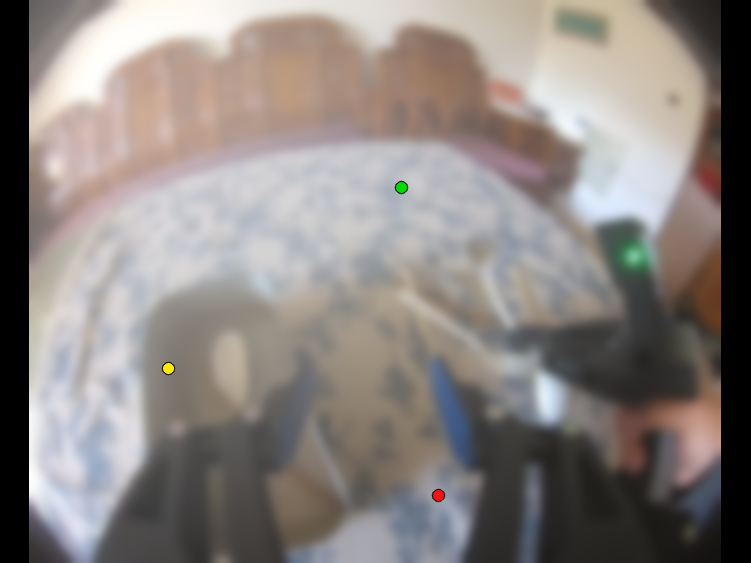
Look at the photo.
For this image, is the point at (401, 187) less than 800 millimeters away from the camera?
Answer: Yes.
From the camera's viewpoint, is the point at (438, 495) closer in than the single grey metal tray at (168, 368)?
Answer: Yes.
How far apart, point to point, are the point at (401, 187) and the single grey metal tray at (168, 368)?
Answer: Around 439 millimeters.
